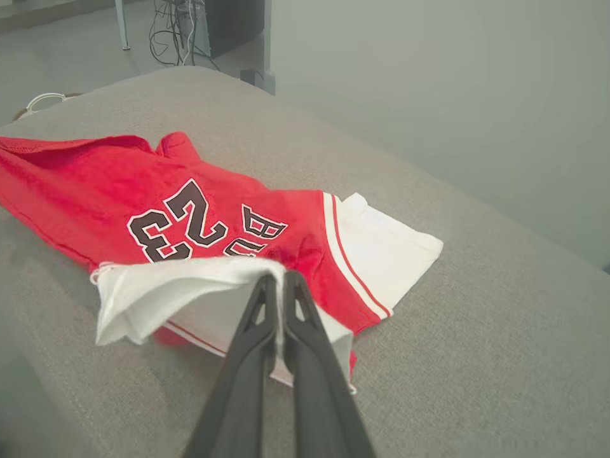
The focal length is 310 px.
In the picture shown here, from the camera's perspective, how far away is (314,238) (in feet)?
1.00

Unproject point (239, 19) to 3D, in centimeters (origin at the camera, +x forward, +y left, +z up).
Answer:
(168.7, 34.9, 110.0)

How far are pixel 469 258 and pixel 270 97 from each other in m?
0.41

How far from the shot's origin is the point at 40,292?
288 mm

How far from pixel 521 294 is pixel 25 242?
1.769 feet

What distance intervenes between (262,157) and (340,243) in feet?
0.60

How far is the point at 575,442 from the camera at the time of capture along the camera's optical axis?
0.24 metres

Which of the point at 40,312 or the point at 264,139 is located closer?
the point at 40,312

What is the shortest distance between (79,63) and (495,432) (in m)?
2.02

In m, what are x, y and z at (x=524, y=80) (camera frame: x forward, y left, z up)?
(0.573, -0.371, 0.251)

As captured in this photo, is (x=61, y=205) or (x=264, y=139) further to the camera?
(x=264, y=139)

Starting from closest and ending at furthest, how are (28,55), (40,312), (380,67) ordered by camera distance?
(40,312), (380,67), (28,55)

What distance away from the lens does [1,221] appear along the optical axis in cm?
33.6

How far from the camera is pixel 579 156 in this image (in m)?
0.57

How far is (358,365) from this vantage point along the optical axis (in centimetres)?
25.9

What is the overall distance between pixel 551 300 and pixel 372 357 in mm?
213

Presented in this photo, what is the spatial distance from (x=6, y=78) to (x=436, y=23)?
1.81 metres

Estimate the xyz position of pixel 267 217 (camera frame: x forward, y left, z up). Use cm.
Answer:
(33.0, 4.1, 1.2)

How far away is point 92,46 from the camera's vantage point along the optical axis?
1631 mm

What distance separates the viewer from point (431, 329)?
290 mm

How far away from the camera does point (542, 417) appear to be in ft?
0.83

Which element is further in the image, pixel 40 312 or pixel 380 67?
pixel 380 67

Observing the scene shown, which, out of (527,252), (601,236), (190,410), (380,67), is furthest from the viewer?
(380,67)
